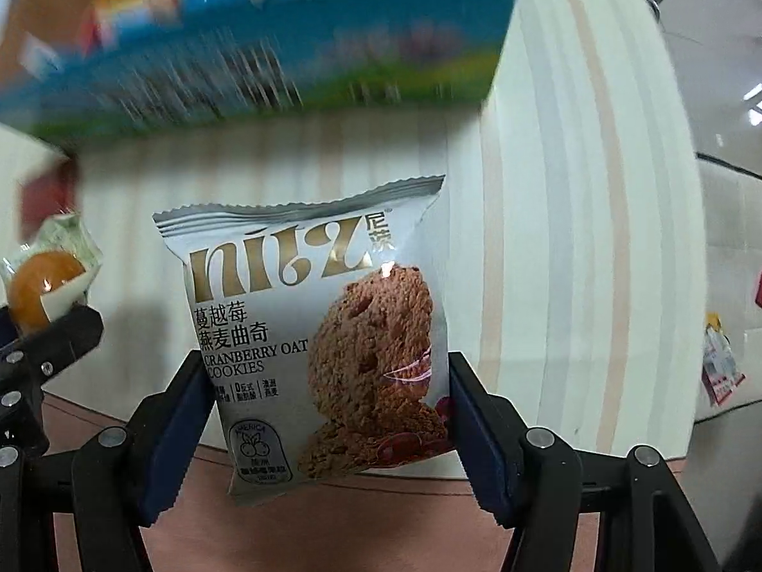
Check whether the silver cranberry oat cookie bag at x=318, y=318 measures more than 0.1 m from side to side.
No

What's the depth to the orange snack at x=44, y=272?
0.105 m

